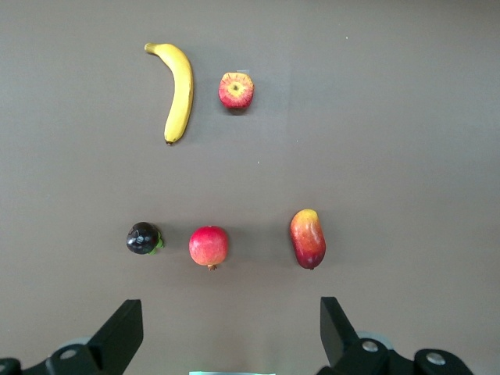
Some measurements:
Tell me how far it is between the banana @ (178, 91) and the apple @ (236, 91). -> 11.1 centimeters
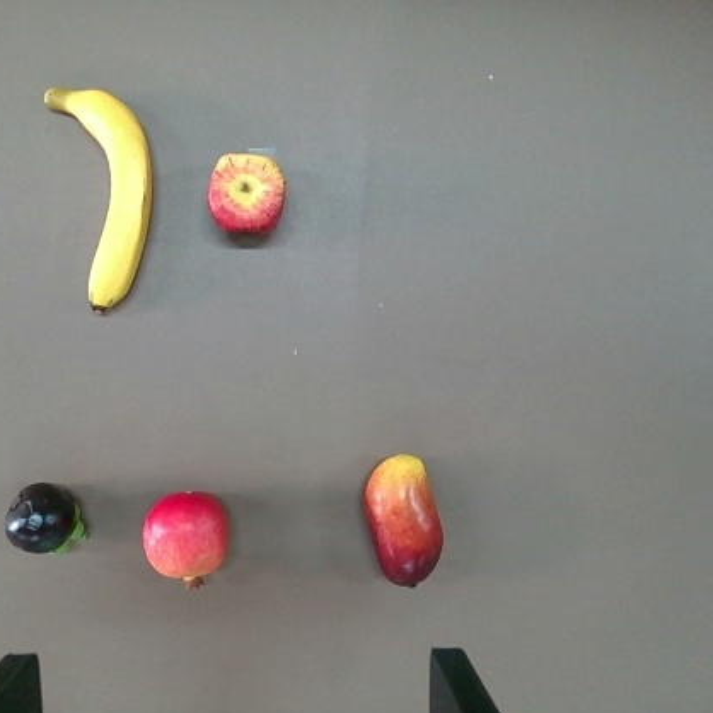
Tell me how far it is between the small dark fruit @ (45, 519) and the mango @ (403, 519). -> 31.3 centimeters
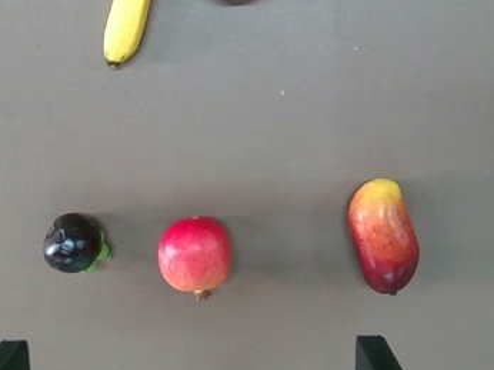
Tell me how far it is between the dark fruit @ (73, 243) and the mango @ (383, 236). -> 31.5 centimeters
